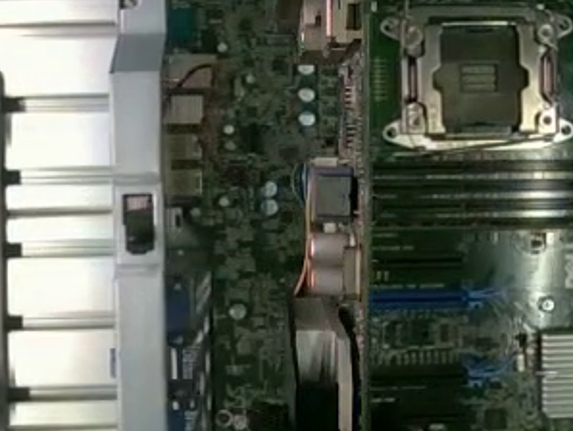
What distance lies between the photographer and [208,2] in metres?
0.395

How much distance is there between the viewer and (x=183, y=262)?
1.080ft

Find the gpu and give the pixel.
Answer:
(329,312)

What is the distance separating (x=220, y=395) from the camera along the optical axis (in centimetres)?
40.3

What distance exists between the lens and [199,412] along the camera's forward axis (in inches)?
13.03

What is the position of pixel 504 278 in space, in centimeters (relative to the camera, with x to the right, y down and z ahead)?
(11.6, 3.3, 40.4)

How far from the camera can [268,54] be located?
15.61 inches

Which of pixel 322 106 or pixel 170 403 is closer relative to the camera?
pixel 170 403

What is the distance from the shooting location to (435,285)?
402 millimetres

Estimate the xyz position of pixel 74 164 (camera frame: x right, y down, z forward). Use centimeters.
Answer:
(-11.6, -2.8, 41.4)

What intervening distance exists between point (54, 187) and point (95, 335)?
8.4 centimetres

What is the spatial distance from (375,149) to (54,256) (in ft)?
0.605

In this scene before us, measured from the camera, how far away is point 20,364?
0.418 m

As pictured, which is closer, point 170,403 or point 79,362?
point 170,403

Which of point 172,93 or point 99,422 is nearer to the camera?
point 172,93

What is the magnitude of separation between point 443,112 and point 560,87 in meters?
0.066

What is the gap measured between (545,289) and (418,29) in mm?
154

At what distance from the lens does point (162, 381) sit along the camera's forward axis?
251 millimetres
